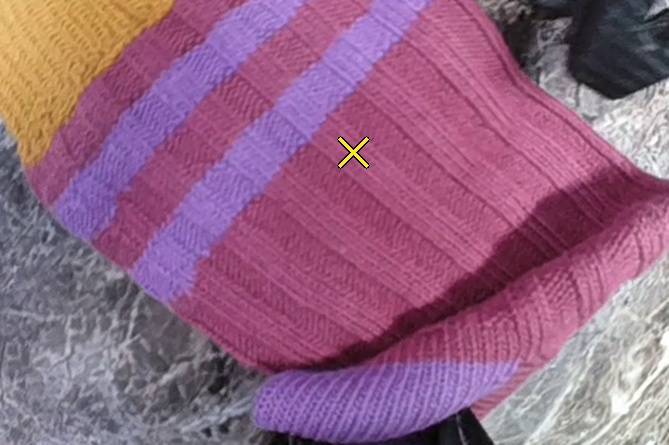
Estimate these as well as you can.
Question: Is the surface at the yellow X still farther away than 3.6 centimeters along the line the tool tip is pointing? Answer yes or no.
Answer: no

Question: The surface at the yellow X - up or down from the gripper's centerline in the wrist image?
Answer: up

